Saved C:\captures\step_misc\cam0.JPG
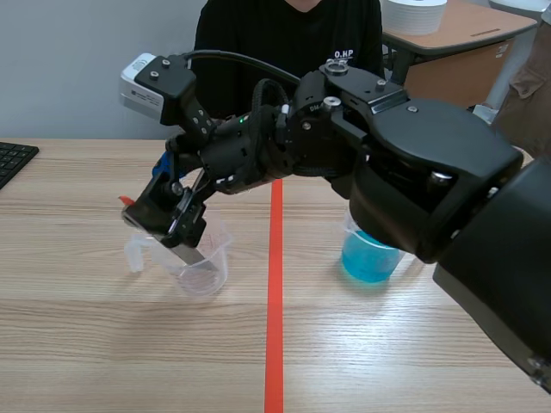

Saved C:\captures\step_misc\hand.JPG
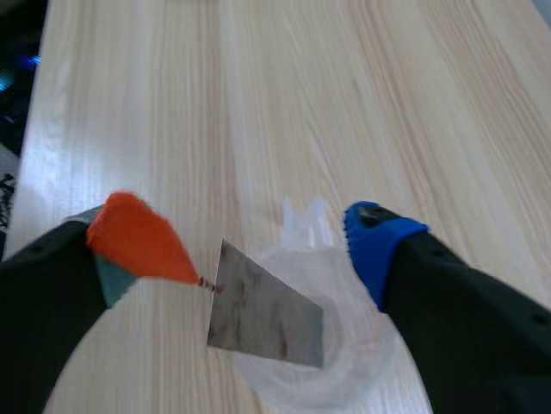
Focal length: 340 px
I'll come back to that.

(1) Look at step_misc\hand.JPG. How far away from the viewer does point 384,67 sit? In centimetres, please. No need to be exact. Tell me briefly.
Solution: The range from the camera to point 384,67 is 38 centimeters.
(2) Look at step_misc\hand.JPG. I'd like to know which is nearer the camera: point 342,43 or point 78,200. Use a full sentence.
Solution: Looking at point 342,43 and point 78,200, the camera sits closer to point 78,200.
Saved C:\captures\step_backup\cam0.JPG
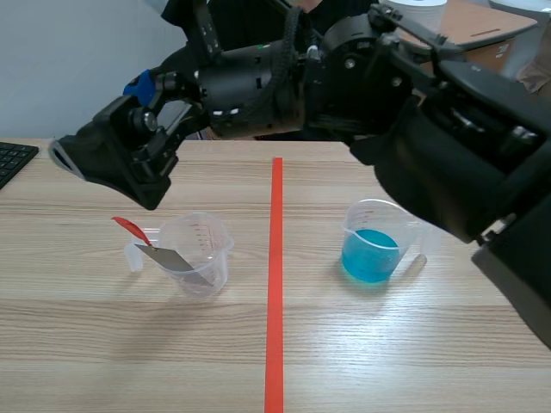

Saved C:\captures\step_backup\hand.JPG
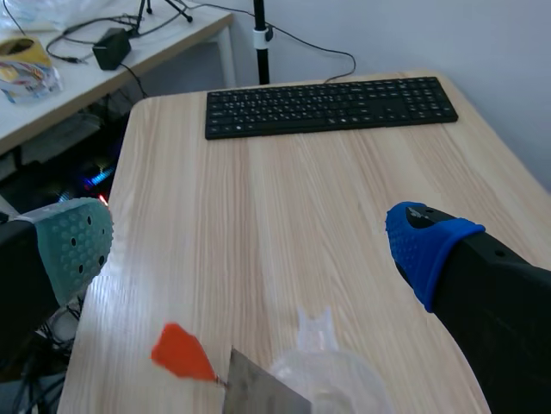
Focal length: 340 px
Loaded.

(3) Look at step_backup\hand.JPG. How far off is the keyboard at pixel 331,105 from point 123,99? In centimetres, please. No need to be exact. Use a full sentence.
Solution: distance from point 123,99 to the keyboard at pixel 331,105 is roughly 77 centimeters
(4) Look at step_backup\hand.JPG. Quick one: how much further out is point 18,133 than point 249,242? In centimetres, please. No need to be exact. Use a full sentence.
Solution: From the camera, point 18,133 is more distant than point 249,242 by 16 centimeters.
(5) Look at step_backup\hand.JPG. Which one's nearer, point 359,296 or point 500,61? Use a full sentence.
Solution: Point 359,296 and point 500,61 differ in depth, and the closer of them is point 359,296.
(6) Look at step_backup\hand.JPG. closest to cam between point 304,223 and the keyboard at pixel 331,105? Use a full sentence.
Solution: Measured from the camera, the closer of point 304,223 and the keyboard at pixel 331,105 is point 304,223.
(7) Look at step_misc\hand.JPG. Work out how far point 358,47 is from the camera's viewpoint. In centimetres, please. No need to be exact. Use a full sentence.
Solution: Seen from the camera, point 358,47 lies at a depth of 39 centimeters.
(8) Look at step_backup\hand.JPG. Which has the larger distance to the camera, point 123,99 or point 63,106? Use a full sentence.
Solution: When point 123,99 and point 63,106 are compared by camera distance, the farther is point 123,99.
